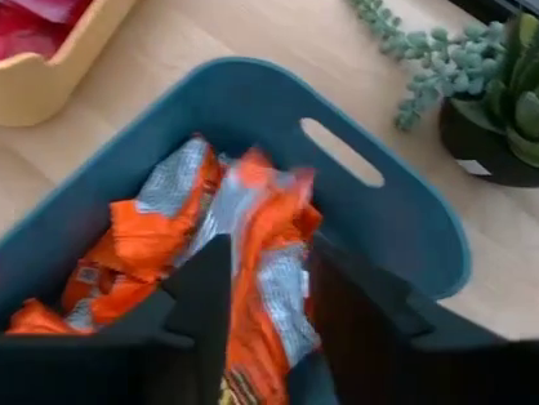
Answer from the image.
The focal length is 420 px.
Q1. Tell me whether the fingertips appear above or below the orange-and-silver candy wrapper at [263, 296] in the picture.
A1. above

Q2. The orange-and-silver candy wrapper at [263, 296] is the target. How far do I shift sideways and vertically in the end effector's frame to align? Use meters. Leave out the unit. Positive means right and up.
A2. [0.003, -0.060]

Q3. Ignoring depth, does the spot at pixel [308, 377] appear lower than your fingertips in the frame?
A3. yes

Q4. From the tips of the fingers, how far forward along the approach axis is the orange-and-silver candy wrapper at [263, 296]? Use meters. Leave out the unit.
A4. 0.061

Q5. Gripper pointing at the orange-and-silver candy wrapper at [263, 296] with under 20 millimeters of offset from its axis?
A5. no

